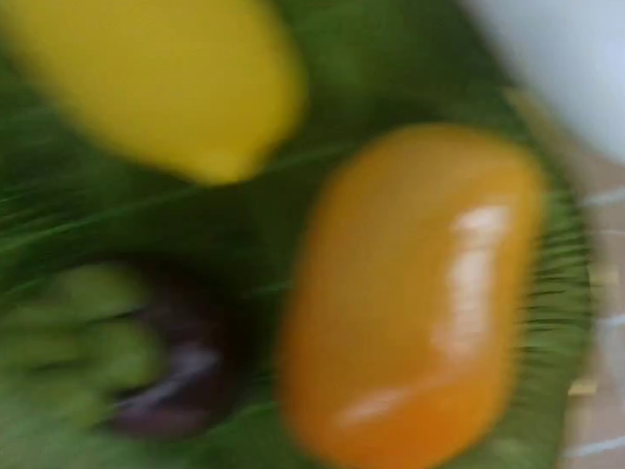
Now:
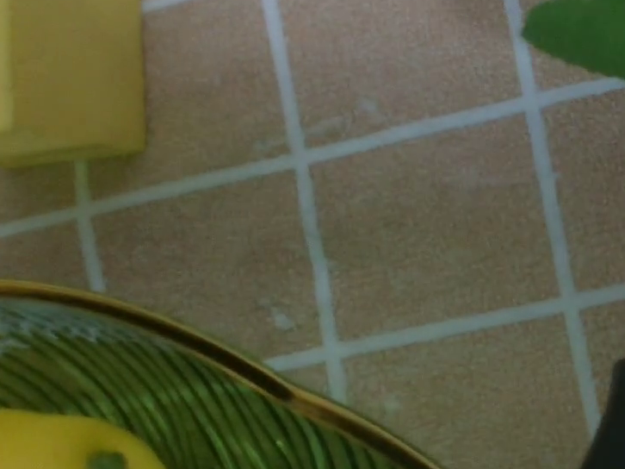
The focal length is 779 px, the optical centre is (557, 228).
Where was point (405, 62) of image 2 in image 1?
out of view
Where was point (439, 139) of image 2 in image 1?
out of view
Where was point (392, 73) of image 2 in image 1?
out of view
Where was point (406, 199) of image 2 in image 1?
out of view
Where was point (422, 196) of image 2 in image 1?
out of view
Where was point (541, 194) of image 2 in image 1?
out of view
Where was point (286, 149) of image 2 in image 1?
out of view
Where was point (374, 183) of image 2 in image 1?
out of view
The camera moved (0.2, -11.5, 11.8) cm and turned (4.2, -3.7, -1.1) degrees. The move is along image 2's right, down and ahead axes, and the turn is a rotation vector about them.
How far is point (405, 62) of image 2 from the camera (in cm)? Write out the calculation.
Match in image 1: out of view, so can't triangulate
Depth ~ 16.5 cm
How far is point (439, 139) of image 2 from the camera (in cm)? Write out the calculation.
Match in image 1: out of view, so can't triangulate
Depth ~ 16.3 cm
